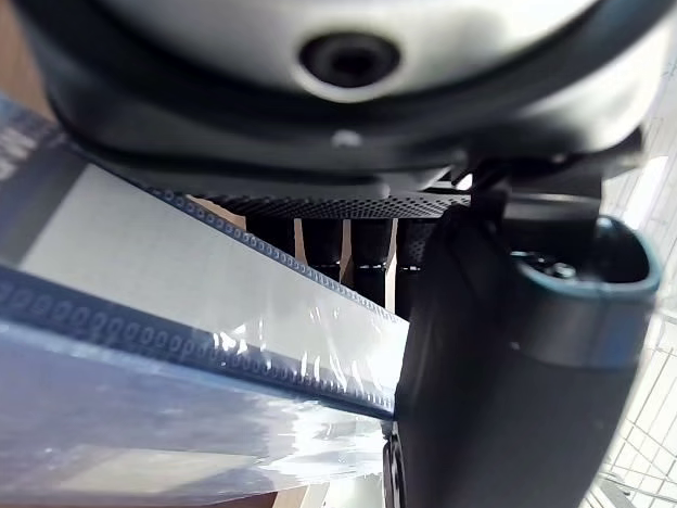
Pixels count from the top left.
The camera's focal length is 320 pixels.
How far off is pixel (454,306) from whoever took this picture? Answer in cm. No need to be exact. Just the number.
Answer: 6
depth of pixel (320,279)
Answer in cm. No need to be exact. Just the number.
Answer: 10
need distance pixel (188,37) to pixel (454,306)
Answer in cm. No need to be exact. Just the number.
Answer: 6
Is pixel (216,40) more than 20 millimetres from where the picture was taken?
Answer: Yes
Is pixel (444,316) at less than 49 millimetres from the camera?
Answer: No
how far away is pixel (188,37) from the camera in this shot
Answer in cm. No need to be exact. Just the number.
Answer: 4
